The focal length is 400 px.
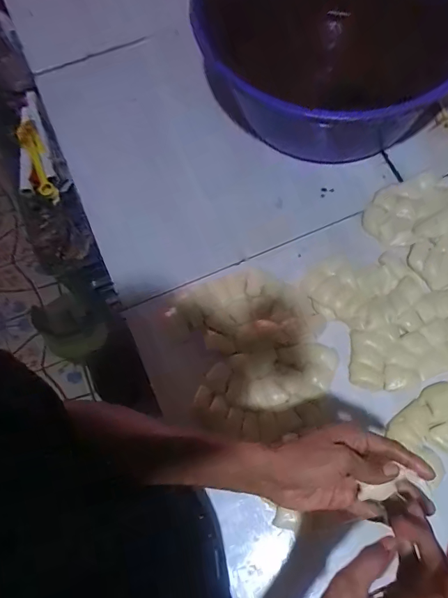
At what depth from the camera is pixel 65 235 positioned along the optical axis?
2.910 feet

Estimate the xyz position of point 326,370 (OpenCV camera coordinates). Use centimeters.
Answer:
(15.1, 10.7, 55.8)

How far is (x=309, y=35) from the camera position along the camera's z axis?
2.614 ft

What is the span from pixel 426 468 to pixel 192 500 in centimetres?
28.8

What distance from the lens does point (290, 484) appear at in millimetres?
314

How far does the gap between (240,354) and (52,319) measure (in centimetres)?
115.2

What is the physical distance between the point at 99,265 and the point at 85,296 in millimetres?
652

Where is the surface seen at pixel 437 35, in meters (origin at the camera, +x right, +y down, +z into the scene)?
(0.428, -0.512, 0.826)

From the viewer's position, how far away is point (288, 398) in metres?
0.542

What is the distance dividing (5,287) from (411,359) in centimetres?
176.7

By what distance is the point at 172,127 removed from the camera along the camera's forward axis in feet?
3.329

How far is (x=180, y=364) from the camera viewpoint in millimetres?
586

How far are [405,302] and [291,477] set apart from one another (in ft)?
1.173

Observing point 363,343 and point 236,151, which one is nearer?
point 363,343

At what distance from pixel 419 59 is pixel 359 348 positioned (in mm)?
672

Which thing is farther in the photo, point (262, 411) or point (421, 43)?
point (421, 43)

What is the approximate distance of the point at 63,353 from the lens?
1543 millimetres

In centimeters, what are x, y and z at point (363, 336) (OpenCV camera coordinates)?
(20.4, 5.7, 55.8)

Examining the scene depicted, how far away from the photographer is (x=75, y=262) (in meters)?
0.869

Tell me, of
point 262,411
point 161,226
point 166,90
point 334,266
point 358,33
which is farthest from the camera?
point 161,226

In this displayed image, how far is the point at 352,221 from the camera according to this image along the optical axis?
2.192ft

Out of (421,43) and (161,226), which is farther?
(161,226)

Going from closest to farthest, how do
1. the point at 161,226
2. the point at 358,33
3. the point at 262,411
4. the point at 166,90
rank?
the point at 262,411
the point at 358,33
the point at 166,90
the point at 161,226
